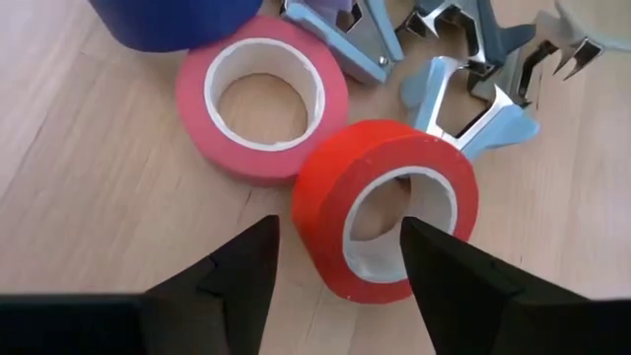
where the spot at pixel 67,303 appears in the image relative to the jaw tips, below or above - below
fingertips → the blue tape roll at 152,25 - 9.2 centimeters
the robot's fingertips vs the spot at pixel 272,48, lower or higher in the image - lower
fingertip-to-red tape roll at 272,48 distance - 7.3 centimeters
